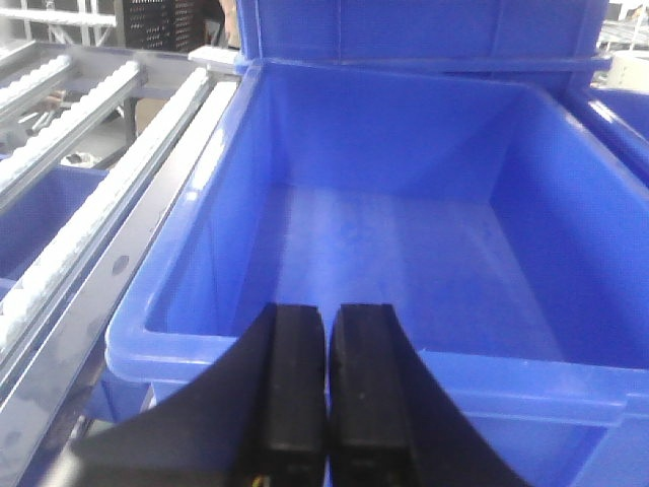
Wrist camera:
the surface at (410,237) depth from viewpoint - 23 inches
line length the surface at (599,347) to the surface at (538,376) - 9 inches
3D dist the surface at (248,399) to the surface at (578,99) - 24 inches
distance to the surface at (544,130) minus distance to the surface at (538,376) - 12 inches
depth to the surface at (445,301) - 20 inches
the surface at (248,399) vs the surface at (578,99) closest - the surface at (248,399)
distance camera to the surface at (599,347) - 16 inches
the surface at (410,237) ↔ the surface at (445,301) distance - 4 inches
